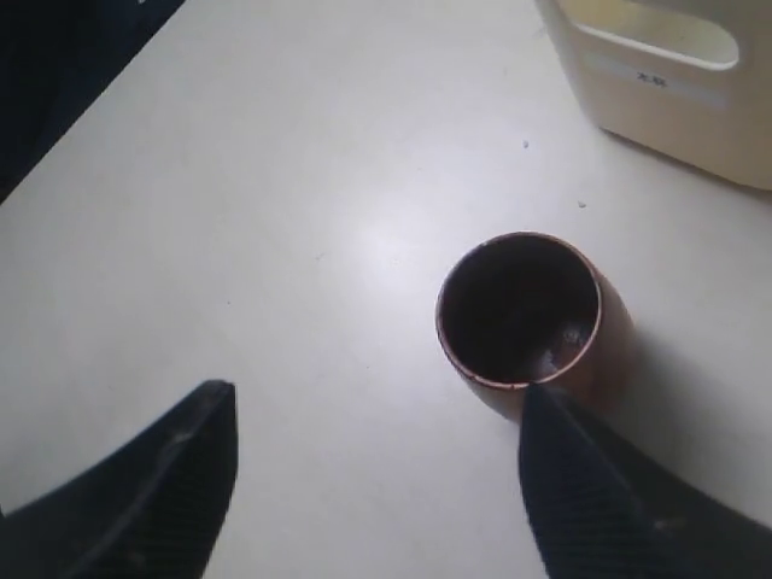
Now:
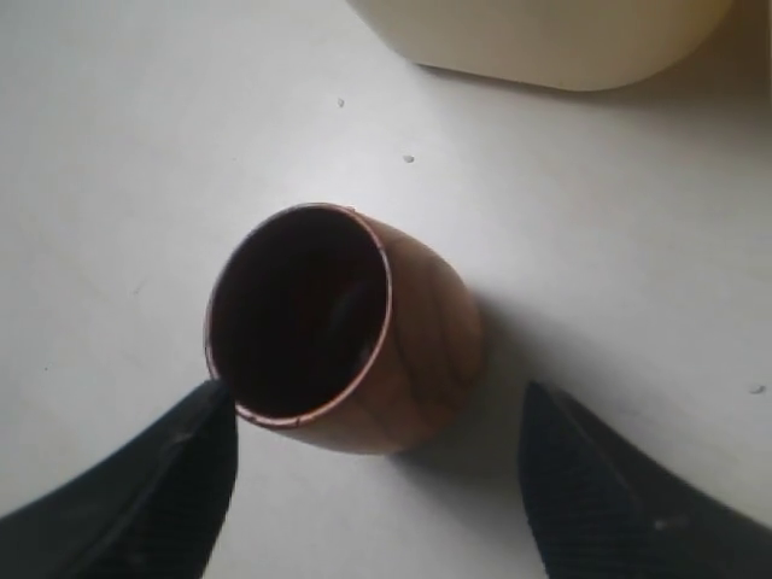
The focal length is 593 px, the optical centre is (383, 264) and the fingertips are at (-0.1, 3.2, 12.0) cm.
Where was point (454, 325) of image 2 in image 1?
[626, 347]
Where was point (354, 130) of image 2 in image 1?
[534, 170]
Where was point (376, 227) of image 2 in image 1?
[590, 263]
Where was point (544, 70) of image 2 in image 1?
[718, 163]
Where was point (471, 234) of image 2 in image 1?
[629, 279]
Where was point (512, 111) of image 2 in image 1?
[678, 186]
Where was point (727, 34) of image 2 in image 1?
out of view
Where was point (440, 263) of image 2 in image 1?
[620, 299]
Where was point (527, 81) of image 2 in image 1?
[698, 166]
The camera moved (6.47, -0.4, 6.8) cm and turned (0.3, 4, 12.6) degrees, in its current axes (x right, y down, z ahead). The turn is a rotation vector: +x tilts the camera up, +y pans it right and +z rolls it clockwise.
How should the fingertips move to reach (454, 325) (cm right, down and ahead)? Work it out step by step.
Match in image 1: (626, 347)
Lens distortion: small
Corrected for the turn = (626, 347) rotated by (-0.3, -4, -12.6) degrees = (591, 299)
Disparity in x = 591 − 454 = 137 px
Pixels from centre = 591 − 383 = 208 px
Depth = (focal length × move right − pixels from centre × move ahead) / disparity = (593 × 6.47 − 208 × 6.8) / 137 = (3836.71 − 1414.4) / 137 = 2422.31 / 137 = 17.7 cm
Right of the camera = (x − centre x) × depth / focal length = (454 − 383) × 17.7 / 593 = 2.1 cm
Down from the camera = (y − centre y) × depth / focal length = (325 − 264) × 17.7 / 593 = 1.8 cm
Offset = (right, down, depth) − fingertips = (2.1, 1.8, 17.7) − (-0.1, 3.2, 12.0) = (2.2, -1.4, 5.7) cm
Between the fingers? no
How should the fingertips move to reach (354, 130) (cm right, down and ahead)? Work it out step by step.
Match in image 1: (534, 170)
Lens distortion: small
Corrected for the turn = (534, 170) rotated by (-0.3, -4, -12.6) degrees = (468, 149)
Disparity in x = 468 − 354 = 114 px
Pixels from centre = 468 − 383 = 85 px
Depth = (focal length × move right − pixels from centre × move ahead) / disparity = (593 × 6.47 − 85 × 6.8) / 114 = (3836.71 − 578) / 114 = 3258.71 / 114 = 28.6 cm
Right of the camera = (x − centre x) × depth / focal length = (354 − 383) × 28.6 / 593 = -1.4 cm
Down from the camera = (y − centre y) × depth / focal length = (130 − 264) × 28.6 / 593 = -6.5 cm
Offset = (right, down, depth) − fingertips = (-1.4, -6.5, 28.6) − (-0.1, 3.2, 12.0) = (-1.3, -9.7, 16.6) cm
Between the fingers? no
